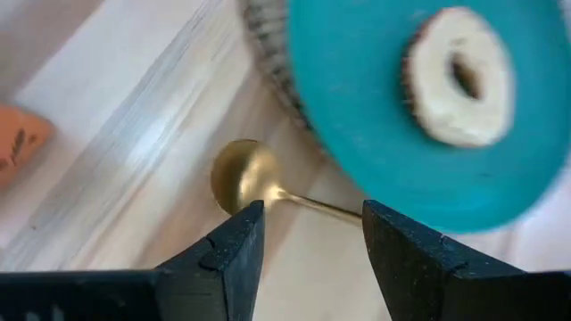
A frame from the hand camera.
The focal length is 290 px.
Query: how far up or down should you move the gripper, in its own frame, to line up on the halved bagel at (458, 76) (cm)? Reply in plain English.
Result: Roughly 4.4 cm up.
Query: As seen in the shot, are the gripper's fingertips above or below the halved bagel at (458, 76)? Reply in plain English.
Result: In the shot, the gripper's fingertips are below the halved bagel at (458, 76).
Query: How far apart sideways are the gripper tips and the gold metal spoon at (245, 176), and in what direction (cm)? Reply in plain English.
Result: Looks like 3.4 cm left.
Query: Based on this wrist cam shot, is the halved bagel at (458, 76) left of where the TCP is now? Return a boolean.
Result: False
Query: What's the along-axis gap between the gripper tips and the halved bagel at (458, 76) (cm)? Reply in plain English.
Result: Something like 12.2 cm.
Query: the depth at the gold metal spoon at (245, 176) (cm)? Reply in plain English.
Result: Roughly 16.3 cm from the viewpoint.
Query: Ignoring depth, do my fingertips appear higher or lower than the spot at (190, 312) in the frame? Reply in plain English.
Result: The fingertips are higher in the frame.
